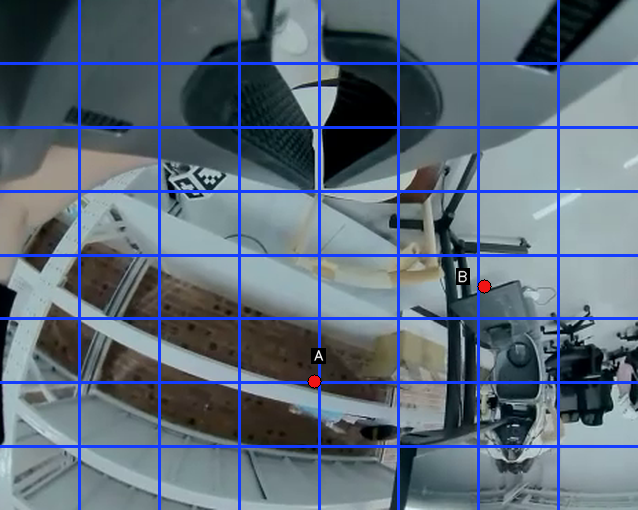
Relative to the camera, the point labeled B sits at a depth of 142.3cm.
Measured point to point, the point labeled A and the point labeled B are 153.4cm apart.
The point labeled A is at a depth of 123.1cm.
